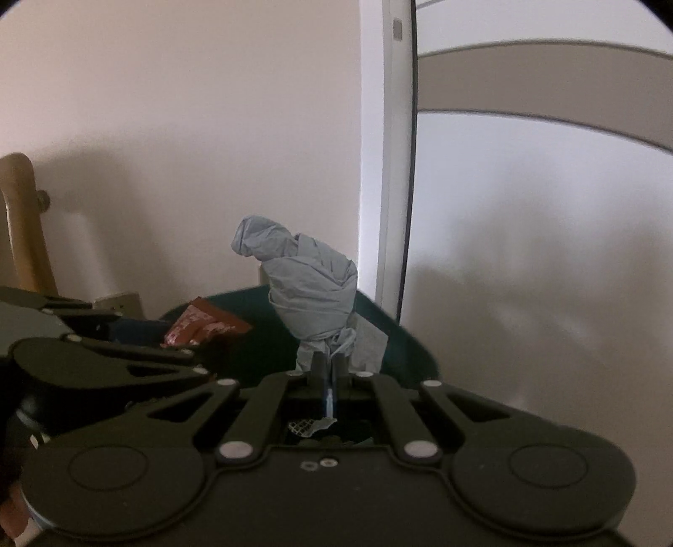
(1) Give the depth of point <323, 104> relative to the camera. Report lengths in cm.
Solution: Roughly 48 centimetres.
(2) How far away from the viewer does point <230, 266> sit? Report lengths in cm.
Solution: Roughly 52 centimetres.
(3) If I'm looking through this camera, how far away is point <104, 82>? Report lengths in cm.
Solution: Roughly 32 centimetres.
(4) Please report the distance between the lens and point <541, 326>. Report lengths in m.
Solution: Roughly 0.33 metres.
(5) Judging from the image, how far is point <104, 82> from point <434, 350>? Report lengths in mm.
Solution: Roughly 703 millimetres.
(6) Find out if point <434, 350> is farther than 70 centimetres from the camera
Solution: No.
